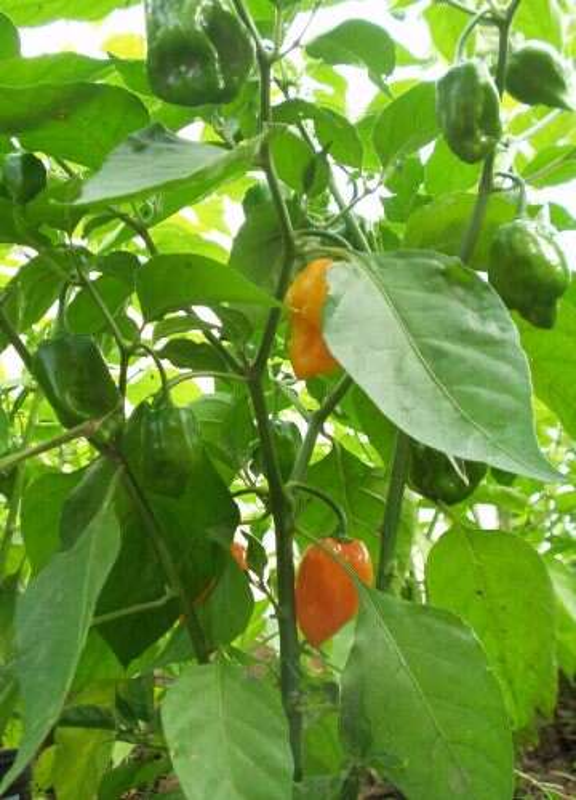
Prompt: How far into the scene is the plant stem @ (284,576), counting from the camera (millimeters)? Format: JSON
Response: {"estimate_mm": 756}

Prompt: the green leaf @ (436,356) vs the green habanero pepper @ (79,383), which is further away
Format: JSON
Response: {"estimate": "green habanero pepper"}

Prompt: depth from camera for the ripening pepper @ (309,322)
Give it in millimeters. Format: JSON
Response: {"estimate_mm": 721}

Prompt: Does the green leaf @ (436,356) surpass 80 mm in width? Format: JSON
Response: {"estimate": false}

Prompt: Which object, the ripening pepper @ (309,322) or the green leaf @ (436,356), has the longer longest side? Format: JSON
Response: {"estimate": "green leaf"}

